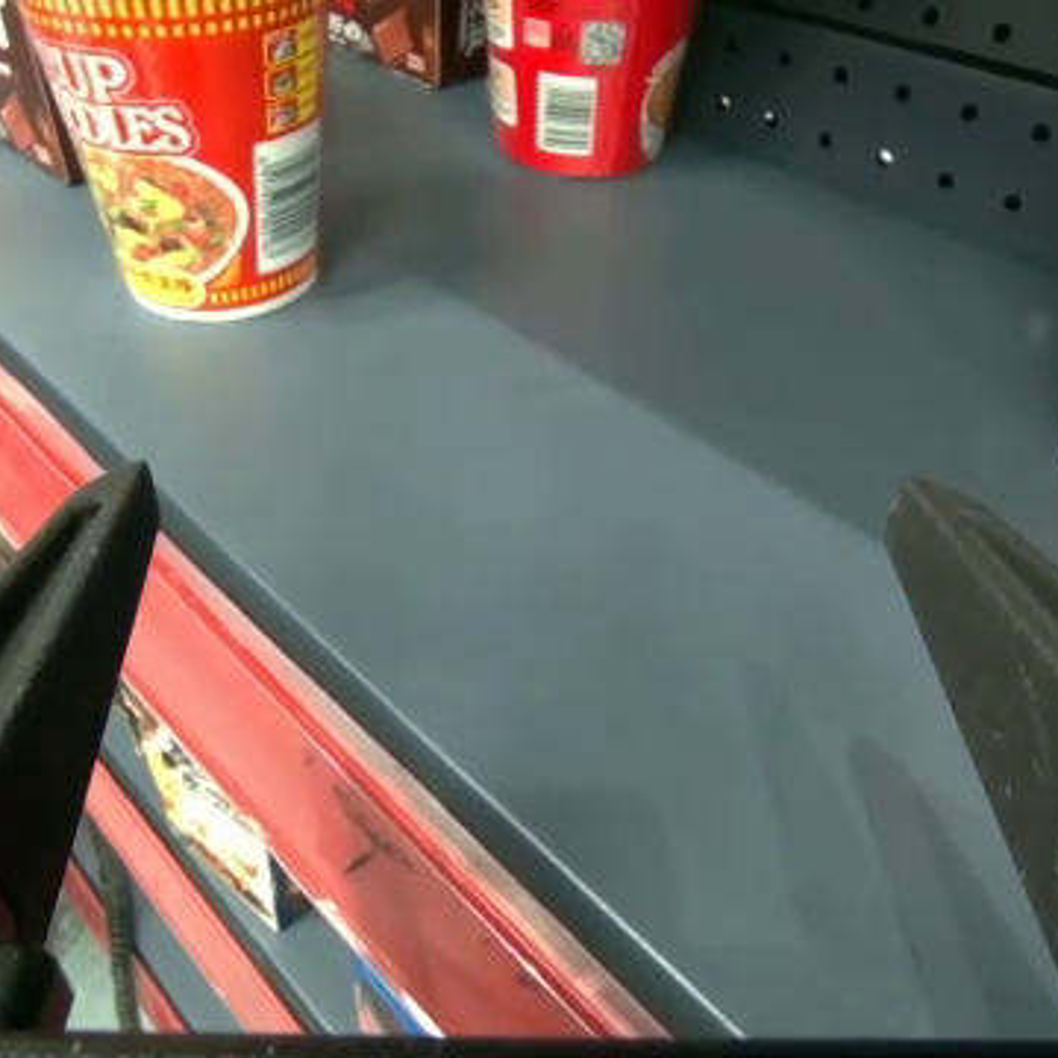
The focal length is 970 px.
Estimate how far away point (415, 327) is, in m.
0.332
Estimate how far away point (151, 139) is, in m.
0.282
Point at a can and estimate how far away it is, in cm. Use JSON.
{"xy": [180, 74], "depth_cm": 26.6}
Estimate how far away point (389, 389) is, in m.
0.309
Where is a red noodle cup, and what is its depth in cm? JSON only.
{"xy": [586, 54], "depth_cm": 37.1}
